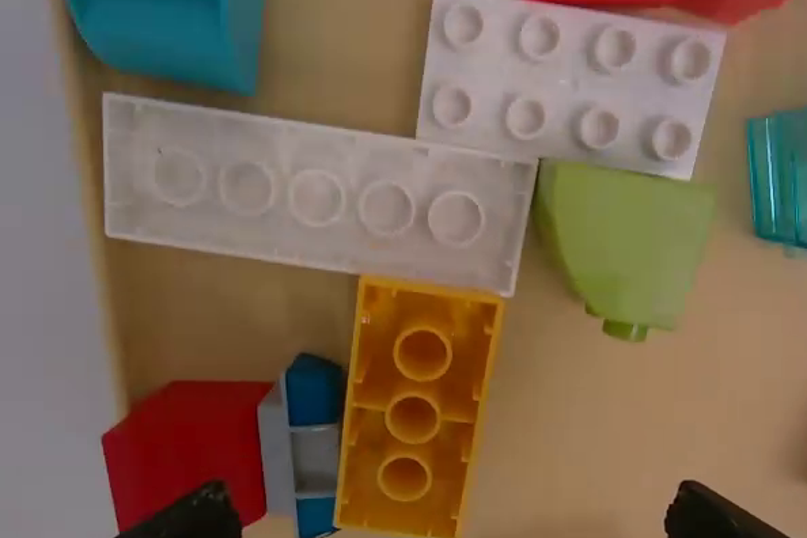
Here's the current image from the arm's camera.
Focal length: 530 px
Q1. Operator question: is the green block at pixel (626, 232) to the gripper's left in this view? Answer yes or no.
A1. no

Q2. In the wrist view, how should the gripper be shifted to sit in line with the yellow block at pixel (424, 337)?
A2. left 6 mm and up 13 mm

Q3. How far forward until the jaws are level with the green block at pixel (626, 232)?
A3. 31 mm

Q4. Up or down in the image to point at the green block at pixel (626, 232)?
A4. up

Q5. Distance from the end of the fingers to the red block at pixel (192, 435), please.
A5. 69 mm

